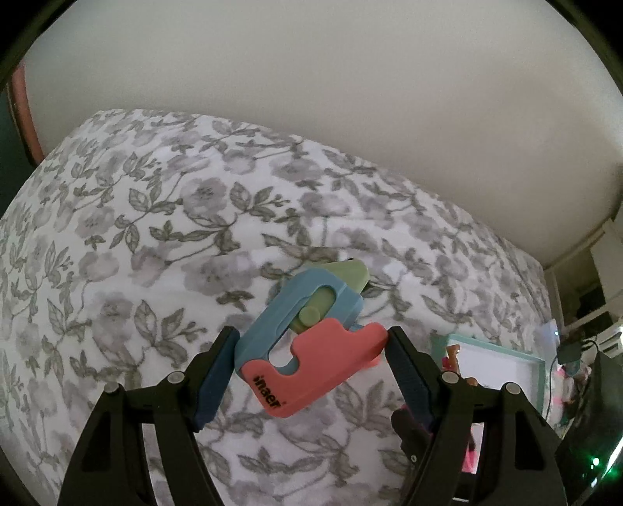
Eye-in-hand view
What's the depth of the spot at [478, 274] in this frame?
around 33.0 centimeters
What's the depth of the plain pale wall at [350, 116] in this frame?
around 35.6 centimeters
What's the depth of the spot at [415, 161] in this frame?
around 39.4 centimeters
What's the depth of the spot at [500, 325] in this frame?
around 29.7 centimeters
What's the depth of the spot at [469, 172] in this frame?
around 37.2 centimeters
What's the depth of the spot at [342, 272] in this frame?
around 12.6 centimeters
